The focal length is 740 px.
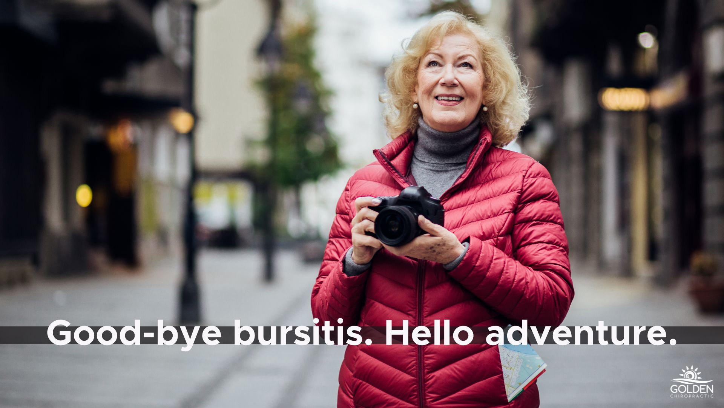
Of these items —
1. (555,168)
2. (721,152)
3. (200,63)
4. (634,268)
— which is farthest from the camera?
(200,63)

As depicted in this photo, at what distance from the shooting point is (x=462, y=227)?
1954 mm

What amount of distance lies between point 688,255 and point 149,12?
43.7ft

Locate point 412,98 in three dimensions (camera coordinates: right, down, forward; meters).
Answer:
(0.15, -0.32, 2.23)

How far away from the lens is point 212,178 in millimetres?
46219

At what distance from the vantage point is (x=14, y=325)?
8.94m

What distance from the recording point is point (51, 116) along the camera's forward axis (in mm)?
16906

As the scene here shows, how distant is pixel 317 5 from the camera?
37250mm

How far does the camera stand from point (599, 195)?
65.2 feet

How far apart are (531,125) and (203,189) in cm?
3727

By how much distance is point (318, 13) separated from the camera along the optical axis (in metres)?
33.3

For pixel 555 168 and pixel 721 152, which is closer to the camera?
pixel 721 152

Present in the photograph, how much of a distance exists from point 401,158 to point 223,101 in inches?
1779

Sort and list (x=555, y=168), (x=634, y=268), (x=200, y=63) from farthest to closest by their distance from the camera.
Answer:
(x=200, y=63) → (x=555, y=168) → (x=634, y=268)

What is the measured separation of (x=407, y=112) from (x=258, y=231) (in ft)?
117

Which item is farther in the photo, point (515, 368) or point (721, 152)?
point (721, 152)

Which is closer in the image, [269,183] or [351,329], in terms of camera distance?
[351,329]

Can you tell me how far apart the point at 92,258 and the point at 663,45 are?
1477cm

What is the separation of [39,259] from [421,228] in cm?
1558

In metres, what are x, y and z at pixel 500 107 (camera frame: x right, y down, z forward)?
(0.40, -0.28, 2.12)

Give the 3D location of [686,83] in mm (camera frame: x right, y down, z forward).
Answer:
(5734, -2125, 13023)

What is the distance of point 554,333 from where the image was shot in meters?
2.15

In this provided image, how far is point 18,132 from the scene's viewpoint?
1463cm
